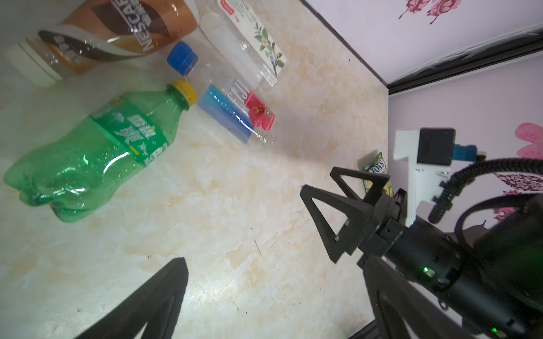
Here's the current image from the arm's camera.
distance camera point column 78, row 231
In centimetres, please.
18.7 centimetres
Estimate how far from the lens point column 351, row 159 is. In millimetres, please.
514 millimetres
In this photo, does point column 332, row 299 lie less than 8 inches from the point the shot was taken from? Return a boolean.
false
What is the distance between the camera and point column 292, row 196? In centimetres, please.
37.0 centimetres
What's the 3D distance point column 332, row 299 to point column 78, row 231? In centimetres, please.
46.9 centimetres
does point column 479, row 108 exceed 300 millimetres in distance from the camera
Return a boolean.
true
